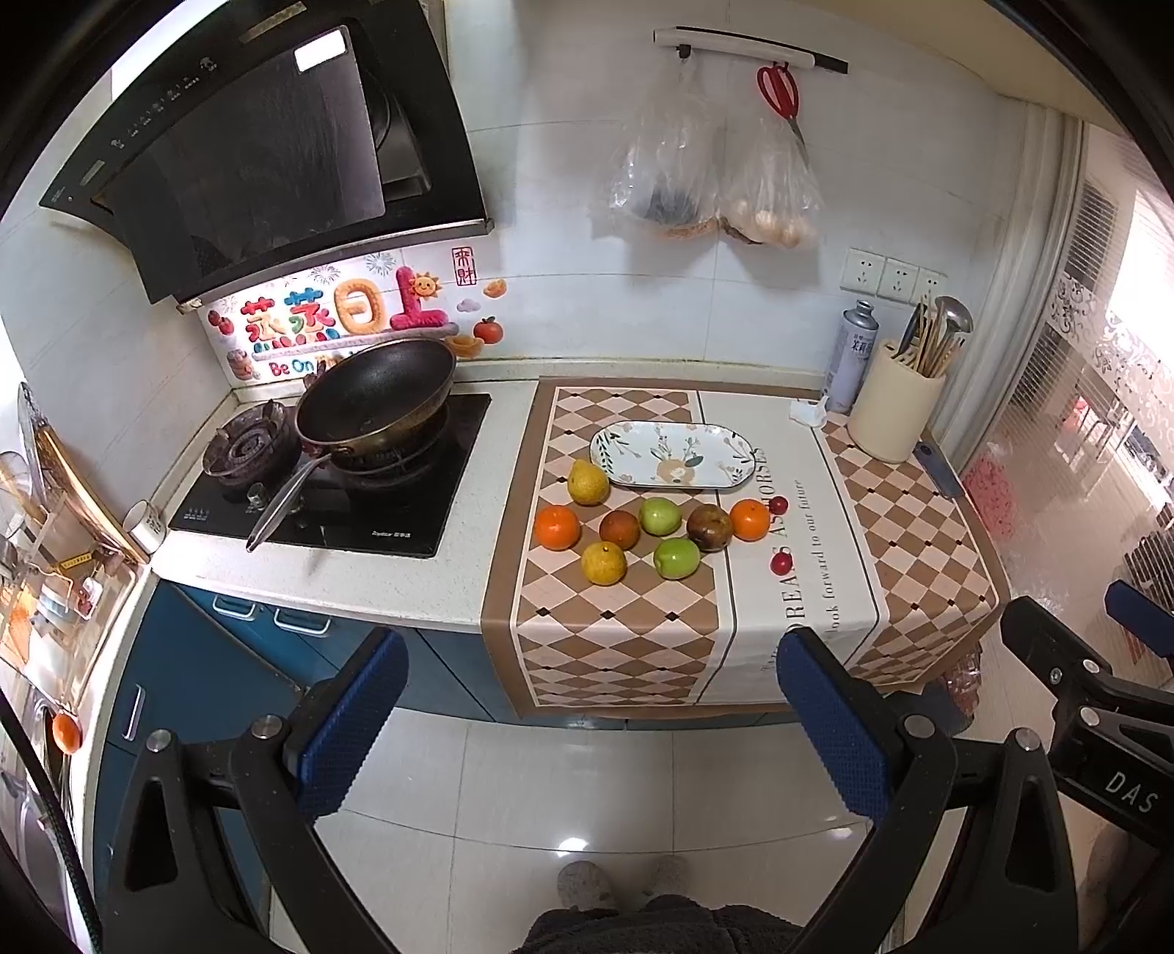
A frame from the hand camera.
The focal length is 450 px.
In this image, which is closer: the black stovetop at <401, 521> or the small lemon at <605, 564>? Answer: small lemon
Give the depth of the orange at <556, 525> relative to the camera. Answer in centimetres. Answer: 62.0
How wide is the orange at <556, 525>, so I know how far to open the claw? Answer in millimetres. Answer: 66
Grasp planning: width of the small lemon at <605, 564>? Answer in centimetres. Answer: 5.9
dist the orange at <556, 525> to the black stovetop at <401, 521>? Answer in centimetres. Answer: 26.1
